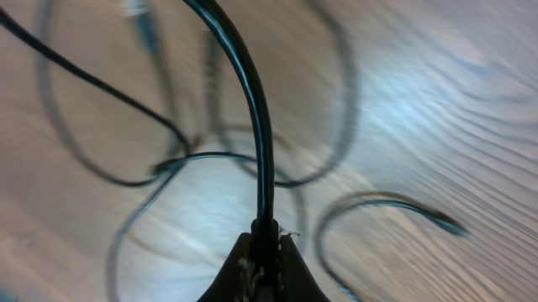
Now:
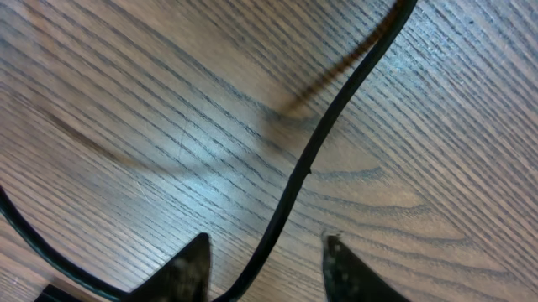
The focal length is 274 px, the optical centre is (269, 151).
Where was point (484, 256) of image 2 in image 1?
out of view
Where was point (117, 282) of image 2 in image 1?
out of view
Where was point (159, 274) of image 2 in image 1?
on the gripper
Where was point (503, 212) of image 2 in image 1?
out of view
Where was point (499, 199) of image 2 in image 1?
out of view
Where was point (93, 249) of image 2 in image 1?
out of view
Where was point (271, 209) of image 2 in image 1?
out of view
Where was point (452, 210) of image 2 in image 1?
out of view
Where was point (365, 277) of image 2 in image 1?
on the gripper
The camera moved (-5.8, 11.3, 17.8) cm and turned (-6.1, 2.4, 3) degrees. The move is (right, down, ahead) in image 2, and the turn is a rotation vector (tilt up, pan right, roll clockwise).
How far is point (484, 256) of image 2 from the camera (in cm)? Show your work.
In image 1: out of view, so can't triangulate
Depth ≈ 13.9 cm
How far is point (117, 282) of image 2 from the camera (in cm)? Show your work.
In image 1: out of view, so can't triangulate
Depth ≈ 17.8 cm
